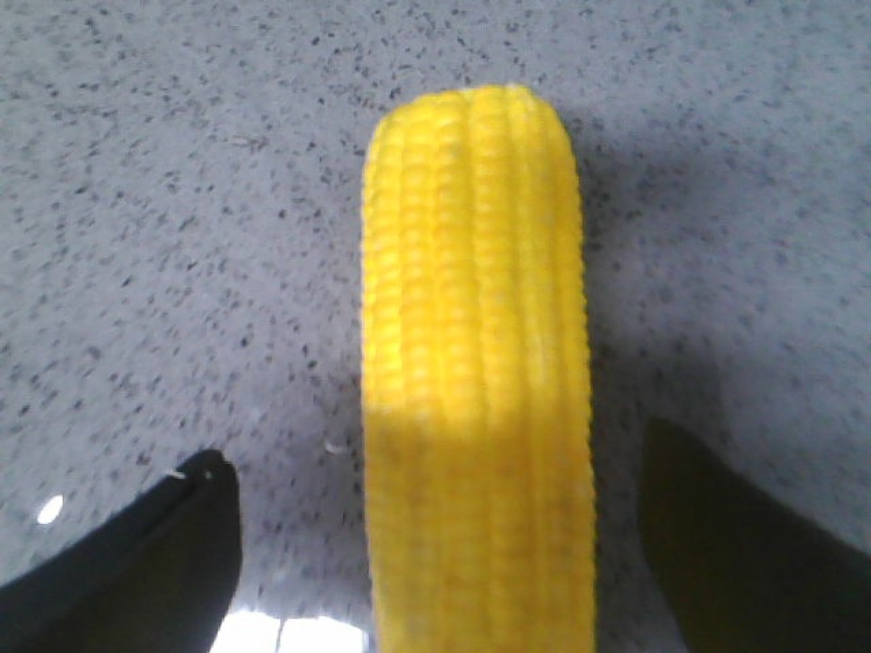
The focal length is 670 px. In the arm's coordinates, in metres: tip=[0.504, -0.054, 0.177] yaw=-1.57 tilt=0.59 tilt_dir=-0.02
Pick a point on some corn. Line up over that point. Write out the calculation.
Corn: pixel (478, 369)
Spot straight below the gripper: (447, 492)
Offset right in the image ≈ 0.007 m
Offset up in the image ≈ 0.023 m
Image right, in the arm's axes = (cos(yaw), sin(yaw)) = (cos(-1.57), sin(-1.57)) = (0.001, -1.000)
Image up, in the arm's axes = (-sin(yaw), cos(yaw)) = (1.000, 0.001)
Move = offset right · image right + offset up · image up = 0.007 · (0.001, -1.000) + 0.023 · (1.000, 0.001) = (0.023, -0.007) m
Goal = tip + move = (0.504, -0.054) + (0.023, -0.007) = (0.527, -0.061) m
Length of the move = √(0.023² + (-0.007)²) = 0.024 m
Lined up before moving (within 0.02 m)? 0.024 ≥ 0.02, so no
